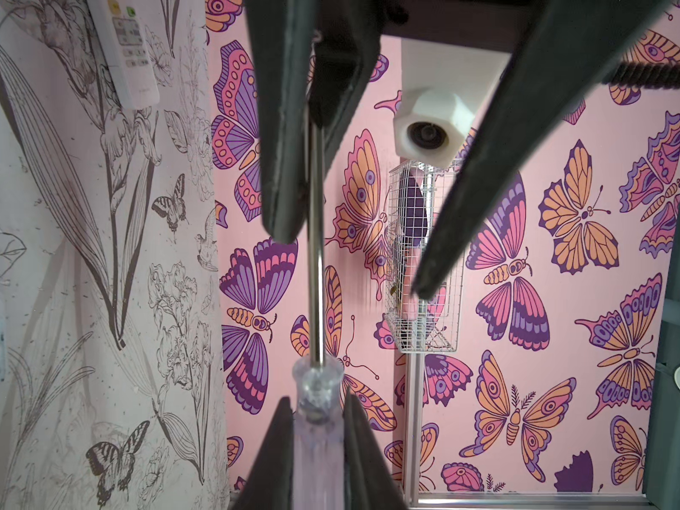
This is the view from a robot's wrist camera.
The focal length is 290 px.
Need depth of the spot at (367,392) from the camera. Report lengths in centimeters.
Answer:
I'd estimate 65.2cm.
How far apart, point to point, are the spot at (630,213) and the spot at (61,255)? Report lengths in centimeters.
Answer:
93.8cm
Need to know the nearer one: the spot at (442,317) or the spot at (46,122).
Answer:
That's the spot at (46,122).
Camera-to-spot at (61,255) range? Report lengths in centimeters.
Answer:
The camera is 19.6cm from the spot at (61,255).
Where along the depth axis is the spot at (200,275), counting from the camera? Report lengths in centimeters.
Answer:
Its depth is about 45.3cm.
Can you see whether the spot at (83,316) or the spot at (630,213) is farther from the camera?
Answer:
The spot at (630,213) sits farther back.
